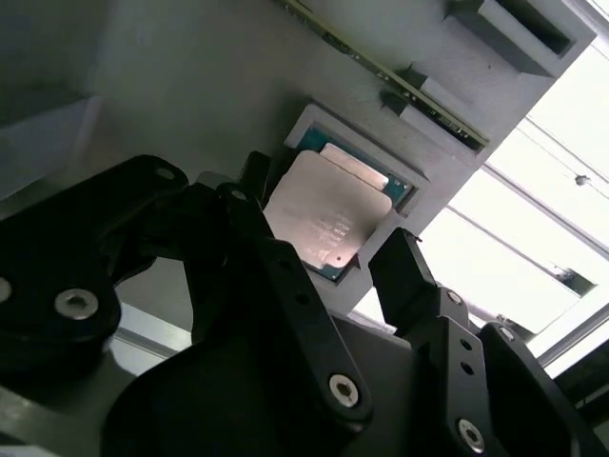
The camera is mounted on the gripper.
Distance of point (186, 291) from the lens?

19 centimeters

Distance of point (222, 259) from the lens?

11 centimeters

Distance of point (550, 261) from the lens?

19 centimeters

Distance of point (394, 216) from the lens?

16 centimeters

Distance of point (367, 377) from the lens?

8 centimeters

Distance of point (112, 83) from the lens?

14 centimeters

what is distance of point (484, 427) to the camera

7 centimeters

